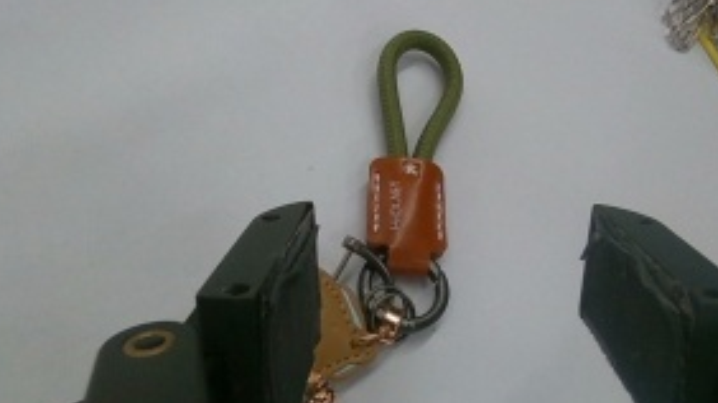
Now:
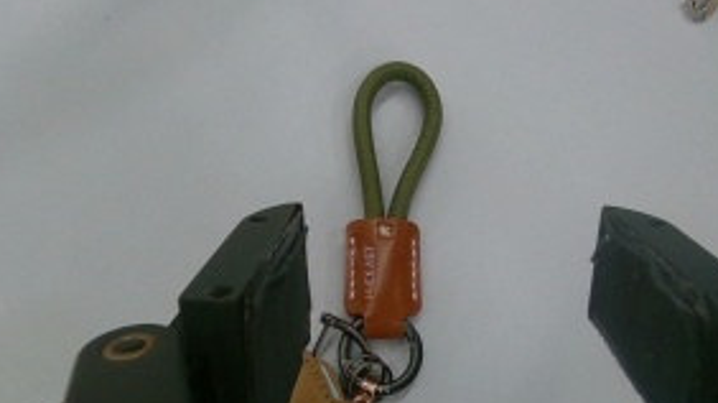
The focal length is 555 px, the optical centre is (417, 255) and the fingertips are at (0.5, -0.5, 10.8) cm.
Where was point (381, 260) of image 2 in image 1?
[407, 195]
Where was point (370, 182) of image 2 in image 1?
[395, 126]
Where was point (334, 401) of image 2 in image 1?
[356, 329]
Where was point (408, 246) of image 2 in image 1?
[433, 189]
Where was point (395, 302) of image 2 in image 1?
[421, 238]
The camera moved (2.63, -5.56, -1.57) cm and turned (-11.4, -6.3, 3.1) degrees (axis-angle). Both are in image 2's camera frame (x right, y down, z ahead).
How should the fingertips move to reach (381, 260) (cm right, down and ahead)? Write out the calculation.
In image 1: (407, 195)
Lens distortion: small
Without the rotation = (407, 195) rotated by (11.4, 6.3, -3.1) degrees = (463, 78)
Disparity in y = 78 - 260 = -182 px
Pixels from centre = 78 - 255 = -177 px
Depth = (focal length × move down - pixels from centre × move ahead) / disparity = (555 × (-5.56) - (-177) × (-1.57)) / (-182) = (-3085.8 - 277.89) / (-182) = -3363.69 / (-182) = 18.5 cm
Right of the camera = (x - centre x) × depth / focal length = (381 - 417) × 18.5 / 555 = -1.2 cm
Down from the camera = (y - centre y) × depth / focal length = (260 - 255) × 18.5 / 555 = 0.2 cm
From the fingertips = (right, down, depth) - fingertips = (-1.2, 0.2, 18.5) - (0.5, -0.5, 10.8) = (-1.7, 0.7, 7.7) cm
If I closed now, would that point be between the fingertips? no
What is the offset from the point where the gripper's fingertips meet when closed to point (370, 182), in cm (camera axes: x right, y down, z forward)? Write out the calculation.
In image 1: (395, 126)
Lens distortion: small
Without the rotation = (395, 126) rotated by (11.4, 6.3, -3.1) degrees = (446, 2)
Disparity in y = 2 - 182 = -180 px
Pixels from centre = 2 - 255 = -253 px
Depth = (focal length × move down - pixels from centre × move ahead) / disparity = (555 × (-5.56) - (-253) × (-1.57)) / (-180) = (-3085.8 - 397.21) / (-180) = -3483.01 / (-180) = 19.4 cm
Right of the camera = (x - centre x) × depth / focal length = (370 - 417) × 19.4 / 555 = -1.6 cm
Down from the camera = (y - centre y) × depth / focal length = (182 - 255) × 19.4 / 555 = -2.6 cm
From the fingertips = (right, down, depth) - fingertips = (-1.6, -2.6, 19.4) - (0.5, -0.5, 10.8) = (-2.1, -2.1, 8.6) cm
If I closed now, would that point be between the fingertips? no
